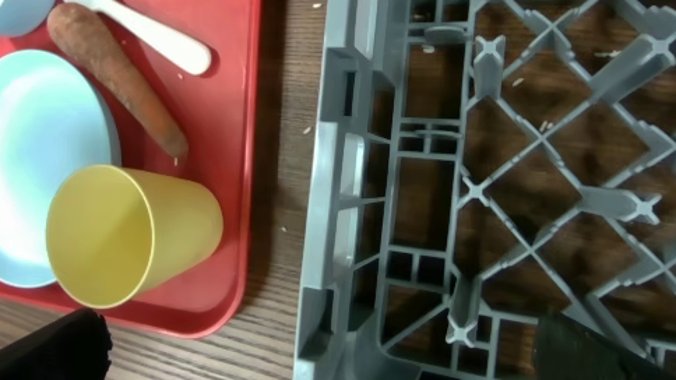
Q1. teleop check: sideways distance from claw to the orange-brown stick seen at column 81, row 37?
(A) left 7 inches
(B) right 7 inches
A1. (A)

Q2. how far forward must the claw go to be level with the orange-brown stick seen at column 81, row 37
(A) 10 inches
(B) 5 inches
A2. (A)

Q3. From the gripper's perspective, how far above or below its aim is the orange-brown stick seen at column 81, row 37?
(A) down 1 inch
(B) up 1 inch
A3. (B)

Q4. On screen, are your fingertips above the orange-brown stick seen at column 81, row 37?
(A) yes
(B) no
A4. (B)

